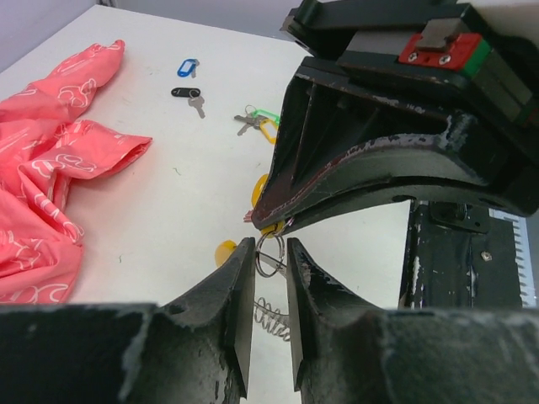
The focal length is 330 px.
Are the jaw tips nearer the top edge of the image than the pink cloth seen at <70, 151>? No.
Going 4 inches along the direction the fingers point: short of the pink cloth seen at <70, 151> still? yes
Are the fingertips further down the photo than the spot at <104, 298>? No.
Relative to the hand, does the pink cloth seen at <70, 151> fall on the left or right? Going by the photo, left.
